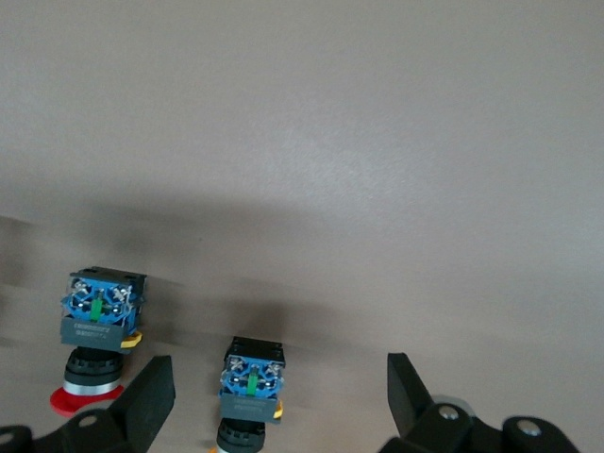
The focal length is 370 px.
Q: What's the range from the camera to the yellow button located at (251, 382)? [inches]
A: 8.3 in
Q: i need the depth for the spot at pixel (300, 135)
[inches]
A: 8.8 in
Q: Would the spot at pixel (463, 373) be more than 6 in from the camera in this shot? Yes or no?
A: yes
